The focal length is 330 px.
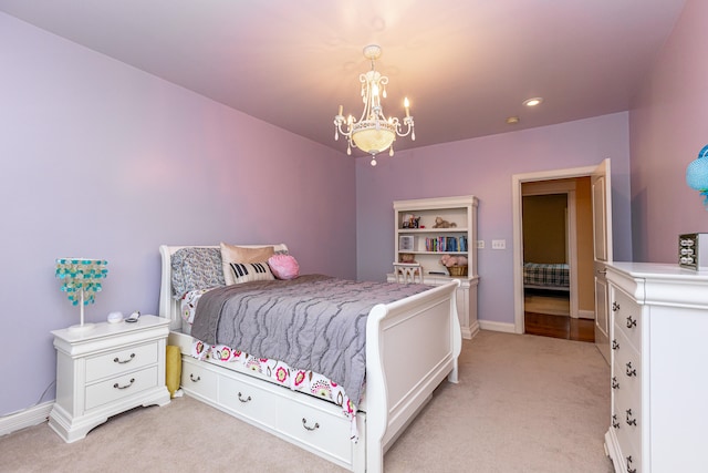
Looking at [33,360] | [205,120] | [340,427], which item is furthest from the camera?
[205,120]

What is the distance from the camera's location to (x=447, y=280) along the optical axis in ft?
13.4

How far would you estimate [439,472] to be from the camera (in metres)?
1.65

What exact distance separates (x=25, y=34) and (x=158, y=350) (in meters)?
2.29

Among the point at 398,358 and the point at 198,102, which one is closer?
the point at 398,358

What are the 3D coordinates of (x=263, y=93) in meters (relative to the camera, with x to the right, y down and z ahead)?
(-0.86, -1.37, 3.12)

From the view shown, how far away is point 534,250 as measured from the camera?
7.59 metres

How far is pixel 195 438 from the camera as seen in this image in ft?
6.40

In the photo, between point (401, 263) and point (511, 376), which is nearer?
point (511, 376)

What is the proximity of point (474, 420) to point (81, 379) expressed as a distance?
2475 millimetres

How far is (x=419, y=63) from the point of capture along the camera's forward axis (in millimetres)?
2580

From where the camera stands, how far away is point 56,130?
7.46 feet

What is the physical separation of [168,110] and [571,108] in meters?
4.02

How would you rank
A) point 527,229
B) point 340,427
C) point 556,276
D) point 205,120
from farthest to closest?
point 527,229
point 556,276
point 205,120
point 340,427

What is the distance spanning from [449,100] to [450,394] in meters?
2.70

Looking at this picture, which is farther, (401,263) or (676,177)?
(401,263)

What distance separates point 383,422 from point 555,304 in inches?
227

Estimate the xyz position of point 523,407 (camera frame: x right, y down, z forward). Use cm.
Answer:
(120, 120, 230)

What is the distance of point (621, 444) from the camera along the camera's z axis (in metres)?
1.54

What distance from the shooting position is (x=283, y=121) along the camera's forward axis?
3809 millimetres

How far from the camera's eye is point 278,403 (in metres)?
1.96

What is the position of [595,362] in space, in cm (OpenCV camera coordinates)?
(232, 121, 313)

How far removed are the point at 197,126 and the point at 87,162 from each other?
100 centimetres
